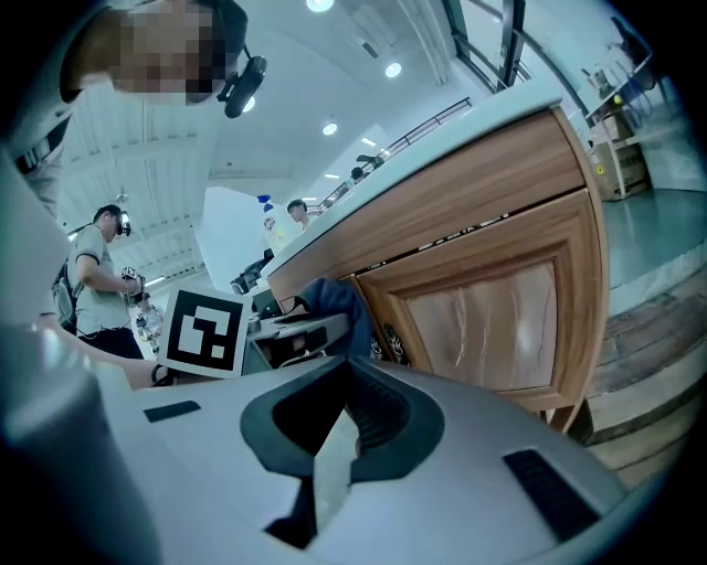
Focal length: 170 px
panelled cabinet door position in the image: column 497, row 321
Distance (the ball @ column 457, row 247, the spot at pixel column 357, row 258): Not in the image
